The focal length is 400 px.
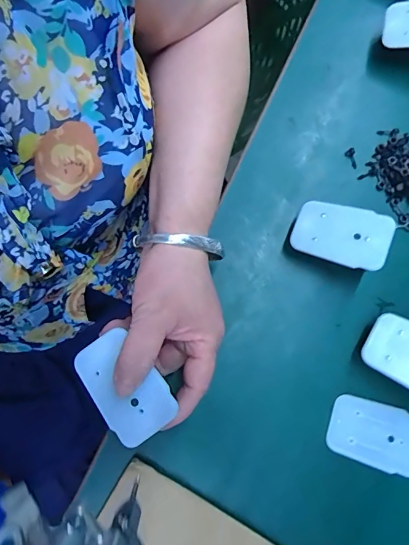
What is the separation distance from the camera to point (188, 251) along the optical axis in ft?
0.852

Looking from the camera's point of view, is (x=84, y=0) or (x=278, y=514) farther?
(x=278, y=514)

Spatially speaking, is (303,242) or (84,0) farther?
(303,242)

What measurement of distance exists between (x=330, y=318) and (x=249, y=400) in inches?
3.67

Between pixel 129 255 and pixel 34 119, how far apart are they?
184 millimetres

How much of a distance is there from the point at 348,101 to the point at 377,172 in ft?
0.241

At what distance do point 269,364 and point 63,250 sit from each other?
18.2 cm

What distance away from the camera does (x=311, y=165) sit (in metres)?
0.348

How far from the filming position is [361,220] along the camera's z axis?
11.91 inches

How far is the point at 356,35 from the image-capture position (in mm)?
371

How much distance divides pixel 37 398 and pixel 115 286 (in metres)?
0.215

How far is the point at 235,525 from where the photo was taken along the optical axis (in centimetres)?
29.7

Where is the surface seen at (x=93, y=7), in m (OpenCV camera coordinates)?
(-0.055, -0.132, 0.196)

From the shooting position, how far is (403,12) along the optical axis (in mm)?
343

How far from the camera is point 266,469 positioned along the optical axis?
0.996 ft

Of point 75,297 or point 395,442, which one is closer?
point 395,442

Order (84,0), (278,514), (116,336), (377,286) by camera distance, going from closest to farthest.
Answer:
(84,0) → (116,336) → (278,514) → (377,286)

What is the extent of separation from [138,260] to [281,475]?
0.223m

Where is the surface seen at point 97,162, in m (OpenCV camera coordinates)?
(-0.065, -0.067, 0.241)

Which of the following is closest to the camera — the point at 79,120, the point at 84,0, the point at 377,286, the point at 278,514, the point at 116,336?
the point at 84,0

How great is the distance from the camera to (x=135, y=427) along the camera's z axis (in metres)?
0.255

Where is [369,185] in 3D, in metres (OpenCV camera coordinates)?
(0.142, -0.074, 0.344)

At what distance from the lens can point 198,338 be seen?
26.0 cm
